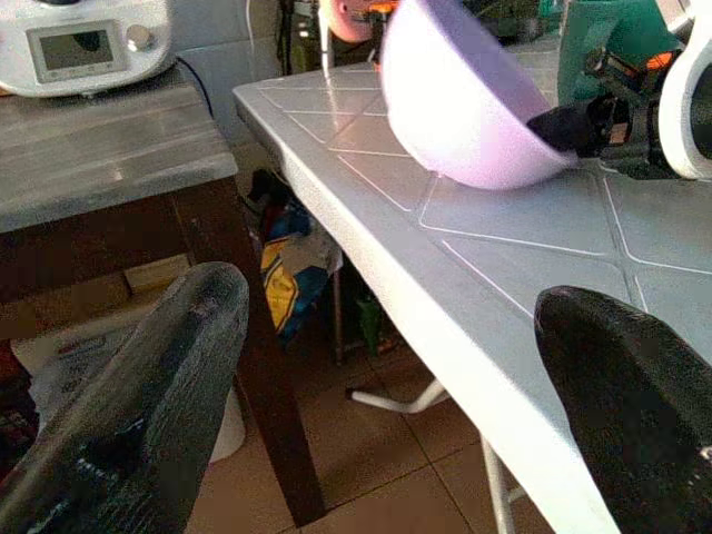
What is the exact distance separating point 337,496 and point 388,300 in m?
0.726

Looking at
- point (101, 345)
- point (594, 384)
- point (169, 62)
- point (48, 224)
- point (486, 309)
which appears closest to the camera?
point (594, 384)

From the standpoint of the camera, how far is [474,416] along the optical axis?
0.674 feet

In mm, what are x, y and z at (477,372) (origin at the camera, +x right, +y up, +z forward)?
(50, -46, 195)

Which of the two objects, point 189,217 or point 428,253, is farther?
point 189,217

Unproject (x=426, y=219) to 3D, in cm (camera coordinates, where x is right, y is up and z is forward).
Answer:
(4.1, 2.8, 28.2)

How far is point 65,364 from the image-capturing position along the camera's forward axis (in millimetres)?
857

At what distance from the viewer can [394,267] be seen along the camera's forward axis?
25.6 cm

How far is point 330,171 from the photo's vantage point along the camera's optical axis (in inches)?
14.45

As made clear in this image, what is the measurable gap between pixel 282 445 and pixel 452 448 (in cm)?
40.1

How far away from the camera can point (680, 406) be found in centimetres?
6.2

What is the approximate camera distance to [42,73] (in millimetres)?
645

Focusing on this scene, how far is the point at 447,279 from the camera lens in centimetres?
23.3

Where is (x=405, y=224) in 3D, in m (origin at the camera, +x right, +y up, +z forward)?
(0.027, 0.026, 0.281)

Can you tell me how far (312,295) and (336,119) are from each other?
1.412 ft

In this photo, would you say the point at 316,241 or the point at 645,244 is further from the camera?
the point at 316,241

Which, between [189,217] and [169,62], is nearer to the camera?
[189,217]

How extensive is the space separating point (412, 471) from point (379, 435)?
0.100 meters

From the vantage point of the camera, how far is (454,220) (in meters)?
0.278

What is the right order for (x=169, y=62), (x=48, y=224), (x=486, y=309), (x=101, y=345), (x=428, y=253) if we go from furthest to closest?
(x=101, y=345), (x=169, y=62), (x=48, y=224), (x=428, y=253), (x=486, y=309)

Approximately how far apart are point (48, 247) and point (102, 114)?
11.32 inches

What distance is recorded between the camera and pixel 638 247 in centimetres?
23.4

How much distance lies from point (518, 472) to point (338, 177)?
246mm
